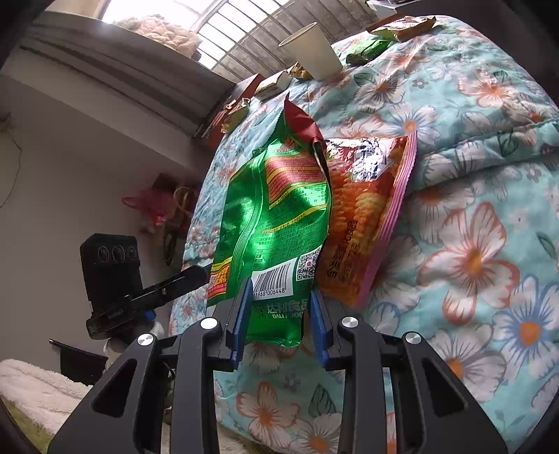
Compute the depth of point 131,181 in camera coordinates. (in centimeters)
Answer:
118.6 cm.
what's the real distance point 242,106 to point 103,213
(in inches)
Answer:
52.3 in.
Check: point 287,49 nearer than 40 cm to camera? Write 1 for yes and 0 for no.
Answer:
1
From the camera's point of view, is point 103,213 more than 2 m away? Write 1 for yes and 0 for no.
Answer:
0
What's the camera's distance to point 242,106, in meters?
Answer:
0.413 m.
